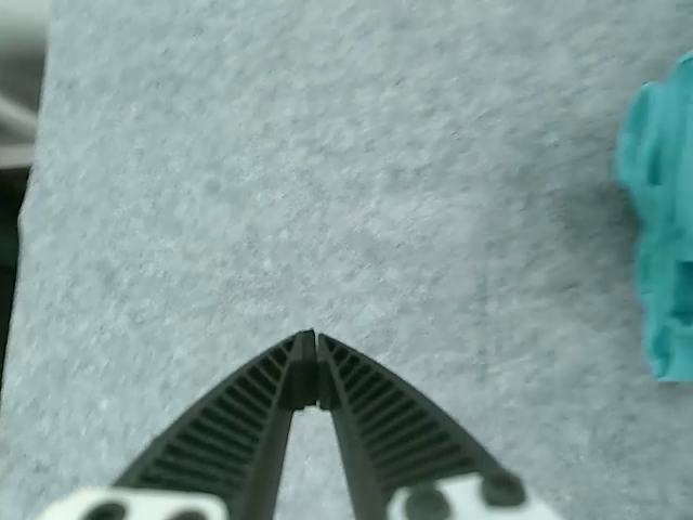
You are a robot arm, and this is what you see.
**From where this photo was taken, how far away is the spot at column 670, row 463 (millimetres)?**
I'd say 241 millimetres.

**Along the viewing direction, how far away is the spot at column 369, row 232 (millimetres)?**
Approximately 284 millimetres.

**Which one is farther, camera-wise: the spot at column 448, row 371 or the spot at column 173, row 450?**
The spot at column 448, row 371, by depth.

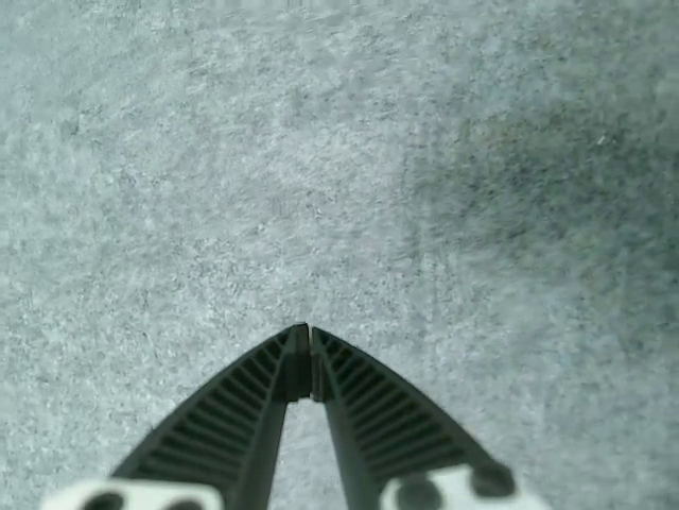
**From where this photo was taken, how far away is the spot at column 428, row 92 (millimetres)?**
I'd say 188 millimetres.

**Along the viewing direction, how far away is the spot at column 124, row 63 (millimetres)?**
Approximately 215 millimetres.

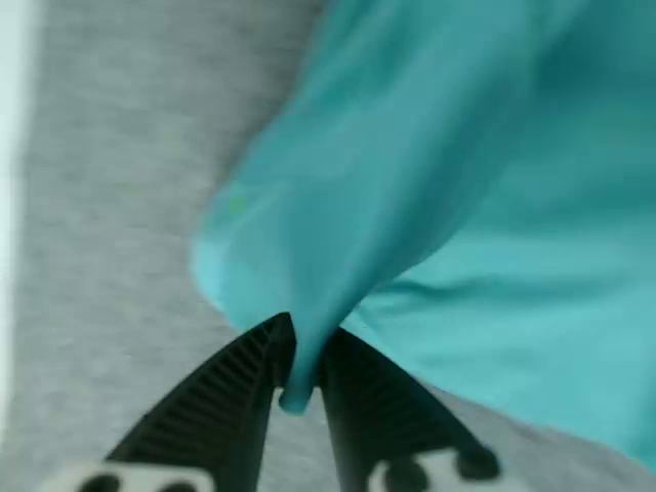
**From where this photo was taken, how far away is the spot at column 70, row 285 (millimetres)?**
I'd say 268 millimetres.

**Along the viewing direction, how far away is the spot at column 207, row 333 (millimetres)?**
Approximately 260 millimetres.

